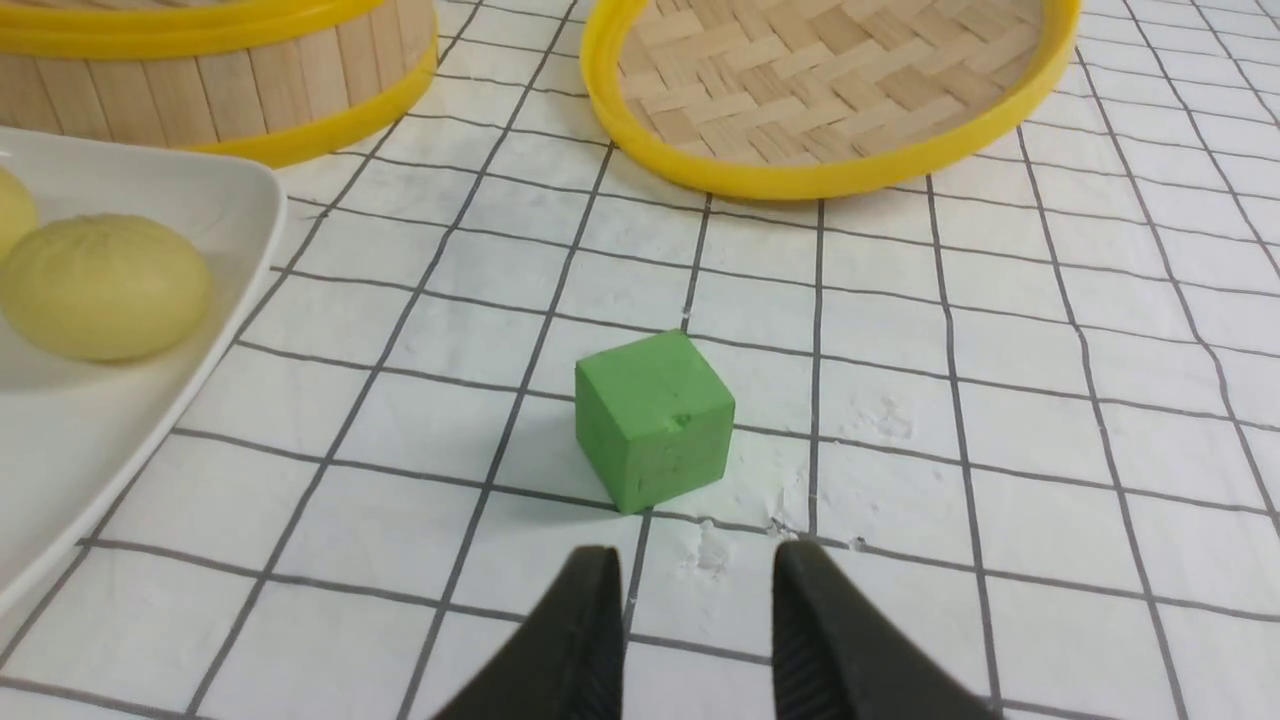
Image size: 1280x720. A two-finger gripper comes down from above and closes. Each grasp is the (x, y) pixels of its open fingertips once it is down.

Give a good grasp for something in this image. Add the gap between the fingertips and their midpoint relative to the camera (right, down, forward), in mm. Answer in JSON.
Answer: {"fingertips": [[545, 504], [741, 390]], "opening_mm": 76, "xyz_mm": [-3, 20, 274]}

